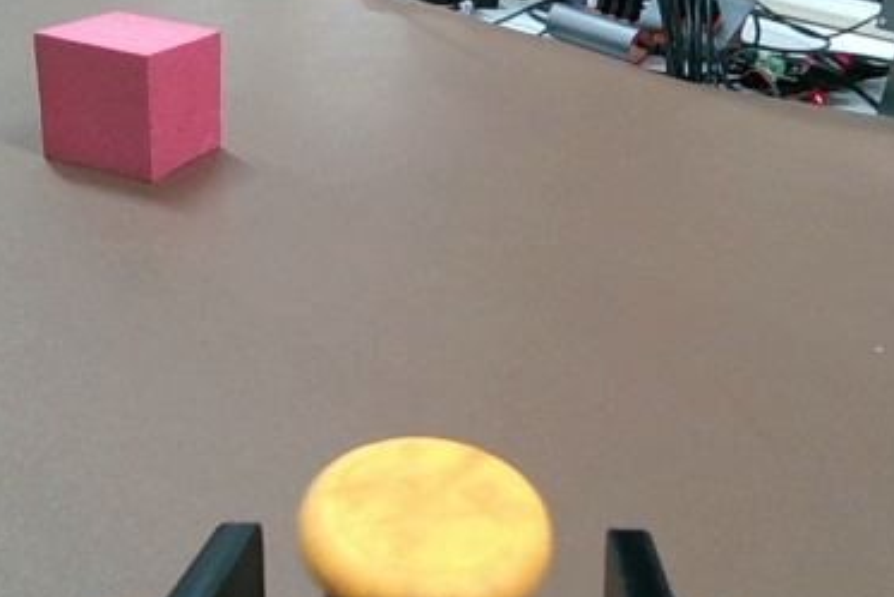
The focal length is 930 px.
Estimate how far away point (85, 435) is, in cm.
26.1
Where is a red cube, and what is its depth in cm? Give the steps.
Pixel: (130, 87)
Edges: (39, 97), (219, 97)
Apparent size = 219 - 39 = 180 px
Actual size ≈ 7.9 cm
Distance from the camera = focal length · actual size / apparent size = 930 · 7.9 / 180 = 40.8 cm
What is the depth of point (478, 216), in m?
0.430
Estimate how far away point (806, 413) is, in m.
0.312
